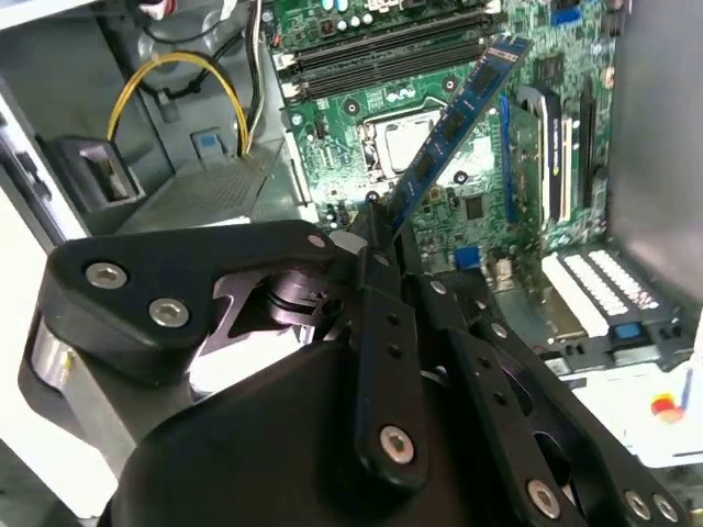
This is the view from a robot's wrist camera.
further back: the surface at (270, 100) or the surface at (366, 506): the surface at (270, 100)
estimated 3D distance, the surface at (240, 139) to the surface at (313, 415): 0.29 meters
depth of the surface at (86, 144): 0.20 meters
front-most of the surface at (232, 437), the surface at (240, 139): the surface at (232, 437)
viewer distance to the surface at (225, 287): 0.09 meters
